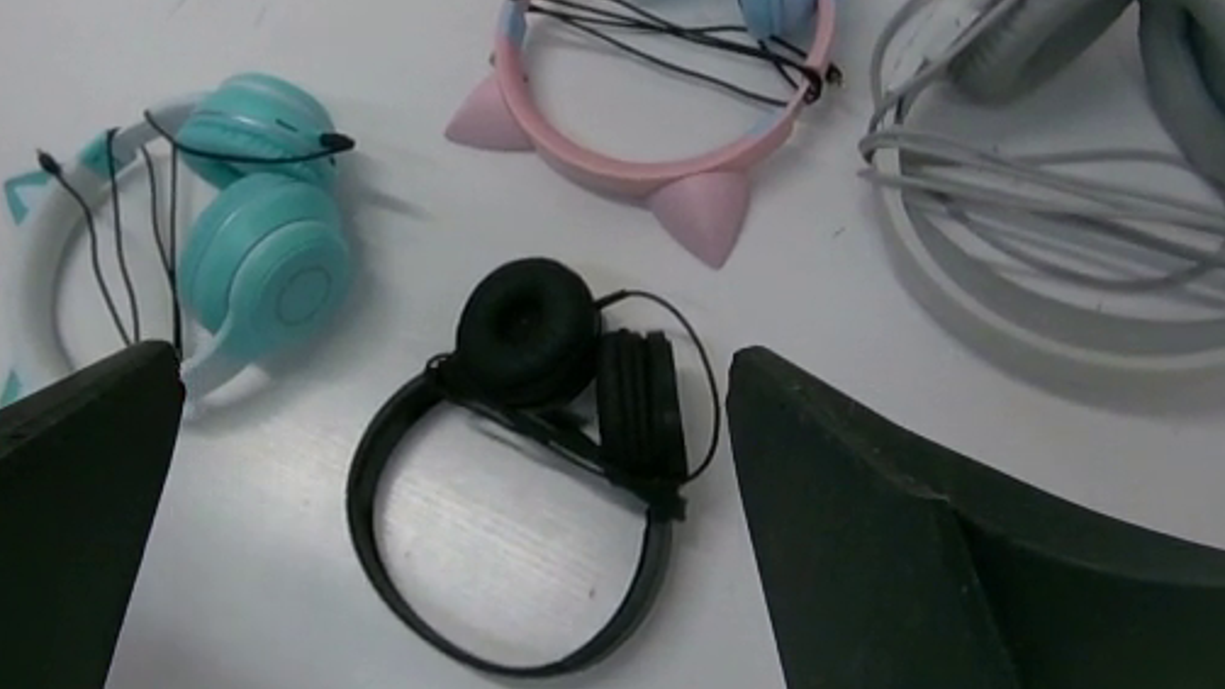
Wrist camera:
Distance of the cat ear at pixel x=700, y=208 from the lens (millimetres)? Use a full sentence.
The cat ear at pixel x=700, y=208 is at a depth of 466 millimetres.
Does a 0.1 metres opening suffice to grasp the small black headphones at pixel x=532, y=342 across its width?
no
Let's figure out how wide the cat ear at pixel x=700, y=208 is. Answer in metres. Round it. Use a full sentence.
The estimated width of the cat ear at pixel x=700, y=208 is 0.04 metres.
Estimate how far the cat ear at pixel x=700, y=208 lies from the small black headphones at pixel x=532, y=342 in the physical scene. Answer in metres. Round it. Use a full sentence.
The vector from the small black headphones at pixel x=532, y=342 to the cat ear at pixel x=700, y=208 has a length of 0.11 metres.
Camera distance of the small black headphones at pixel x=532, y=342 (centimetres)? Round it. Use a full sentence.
The camera is separated from the small black headphones at pixel x=532, y=342 by 42 centimetres.
